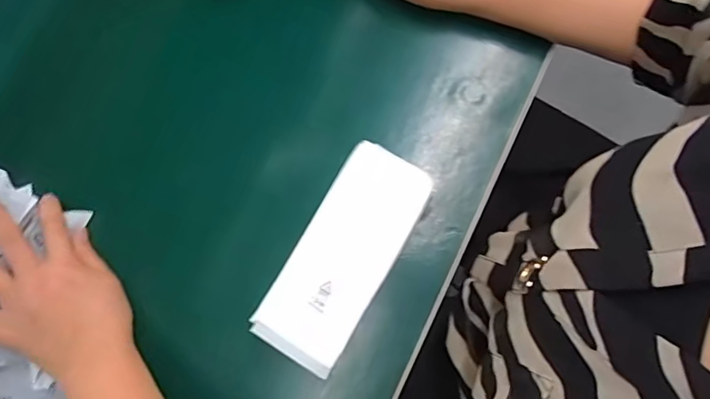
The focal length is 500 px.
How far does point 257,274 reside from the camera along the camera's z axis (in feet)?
1.49

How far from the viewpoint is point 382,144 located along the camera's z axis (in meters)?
0.44

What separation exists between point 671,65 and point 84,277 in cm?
50.7

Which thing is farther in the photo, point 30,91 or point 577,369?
point 30,91

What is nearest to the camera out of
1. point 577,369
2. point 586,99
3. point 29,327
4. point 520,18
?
point 577,369

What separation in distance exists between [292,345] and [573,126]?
39.4 centimetres

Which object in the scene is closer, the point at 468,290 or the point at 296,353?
the point at 296,353

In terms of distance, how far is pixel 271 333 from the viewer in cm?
40.0

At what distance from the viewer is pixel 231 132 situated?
44.9 centimetres

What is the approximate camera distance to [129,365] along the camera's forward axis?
0.38m

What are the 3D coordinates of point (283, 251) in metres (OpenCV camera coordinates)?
(-0.066, 0.048, 0.463)

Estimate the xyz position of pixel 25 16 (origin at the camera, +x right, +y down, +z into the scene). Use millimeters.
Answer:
(-441, -246, 643)

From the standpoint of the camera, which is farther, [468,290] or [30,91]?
[30,91]

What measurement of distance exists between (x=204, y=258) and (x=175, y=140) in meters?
0.11

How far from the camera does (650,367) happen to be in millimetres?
217

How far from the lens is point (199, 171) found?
0.45m

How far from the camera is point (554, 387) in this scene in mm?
252

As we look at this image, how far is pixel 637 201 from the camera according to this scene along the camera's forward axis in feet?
0.90

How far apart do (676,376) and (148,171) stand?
1.329 ft

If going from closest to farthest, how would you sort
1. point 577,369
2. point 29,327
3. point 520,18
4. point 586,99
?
point 577,369 < point 29,327 < point 520,18 < point 586,99

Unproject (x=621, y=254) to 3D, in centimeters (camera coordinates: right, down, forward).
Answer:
(13.8, 2.8, 26.3)

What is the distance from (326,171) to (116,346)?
22.3cm

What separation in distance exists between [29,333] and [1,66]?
0.45 m
